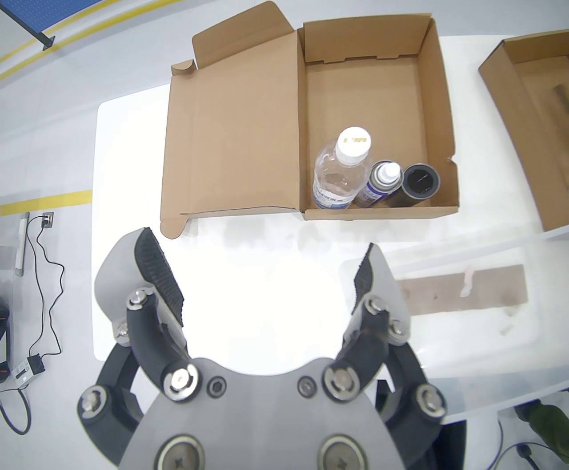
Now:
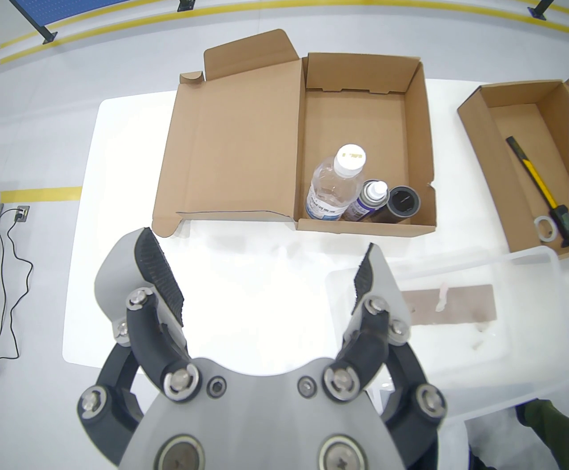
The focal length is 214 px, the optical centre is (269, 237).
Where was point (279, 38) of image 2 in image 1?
[269, 11]
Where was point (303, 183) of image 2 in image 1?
[309, 169]
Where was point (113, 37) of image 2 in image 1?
[108, 33]
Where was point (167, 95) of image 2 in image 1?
[162, 89]
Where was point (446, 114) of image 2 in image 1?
[466, 74]
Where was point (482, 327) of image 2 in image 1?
[512, 311]
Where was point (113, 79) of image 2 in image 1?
[114, 77]
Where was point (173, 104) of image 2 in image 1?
[168, 98]
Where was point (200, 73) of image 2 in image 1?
[191, 61]
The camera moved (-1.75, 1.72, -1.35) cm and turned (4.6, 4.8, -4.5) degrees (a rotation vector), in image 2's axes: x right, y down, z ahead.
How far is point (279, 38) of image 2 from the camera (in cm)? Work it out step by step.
Match in image 1: (269, 11)
Lens distortion: too large to triangulate
Estimated depth ~ 35.8 cm
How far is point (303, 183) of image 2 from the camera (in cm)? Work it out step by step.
Match in image 1: (309, 169)
Lens distortion: small
Corrected for the turn = (309, 169) rotated by (-4.6, -4.8, 4.5) degrees = (294, 191)
Shift in x = 294 - 303 = -9 px, too small to triangulate
Estimated depth ~ 40.5 cm
